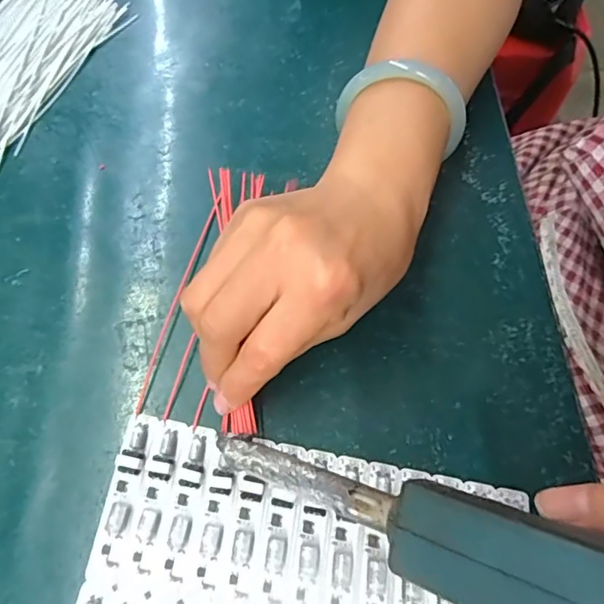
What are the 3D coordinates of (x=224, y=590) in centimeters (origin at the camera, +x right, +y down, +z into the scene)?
(-3.5, 12.8, 23.2)

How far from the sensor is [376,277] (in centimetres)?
21.9

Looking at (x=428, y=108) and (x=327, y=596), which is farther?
(x=428, y=108)

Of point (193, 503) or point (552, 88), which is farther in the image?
point (552, 88)

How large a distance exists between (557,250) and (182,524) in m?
0.27

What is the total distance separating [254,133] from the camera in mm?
323

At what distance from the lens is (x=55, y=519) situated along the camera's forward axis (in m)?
0.24

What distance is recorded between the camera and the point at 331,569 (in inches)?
9.28

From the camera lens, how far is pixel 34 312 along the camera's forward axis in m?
0.27

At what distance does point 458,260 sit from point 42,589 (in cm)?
26.6

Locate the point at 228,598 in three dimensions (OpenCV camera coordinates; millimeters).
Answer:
(-33, 131, 231)

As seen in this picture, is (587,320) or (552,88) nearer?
(587,320)

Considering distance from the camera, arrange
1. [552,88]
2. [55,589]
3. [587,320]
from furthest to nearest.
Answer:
1. [552,88]
2. [587,320]
3. [55,589]

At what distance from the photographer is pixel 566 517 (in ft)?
0.63

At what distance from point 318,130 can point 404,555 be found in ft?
0.82

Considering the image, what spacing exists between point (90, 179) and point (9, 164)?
5.4 centimetres

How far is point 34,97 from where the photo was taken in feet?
1.03

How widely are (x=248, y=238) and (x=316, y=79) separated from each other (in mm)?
179

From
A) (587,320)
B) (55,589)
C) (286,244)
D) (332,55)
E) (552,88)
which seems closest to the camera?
(286,244)

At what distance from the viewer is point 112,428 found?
0.831 feet

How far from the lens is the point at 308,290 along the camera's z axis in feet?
0.66

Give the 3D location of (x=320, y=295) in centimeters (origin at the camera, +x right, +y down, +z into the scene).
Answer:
(0.7, -0.3, 19.9)

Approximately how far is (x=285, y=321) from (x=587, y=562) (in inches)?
4.66
